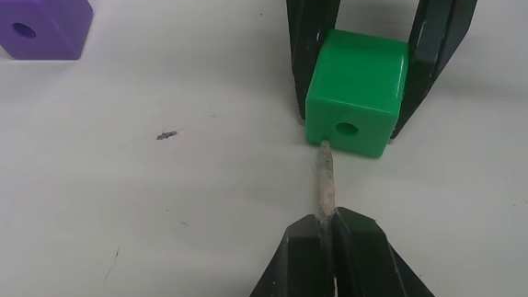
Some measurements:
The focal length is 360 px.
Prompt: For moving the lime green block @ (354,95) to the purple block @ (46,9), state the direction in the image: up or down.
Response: Up.

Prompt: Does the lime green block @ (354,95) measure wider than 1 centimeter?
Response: Yes.

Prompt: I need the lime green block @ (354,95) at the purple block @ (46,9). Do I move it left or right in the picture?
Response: Left.

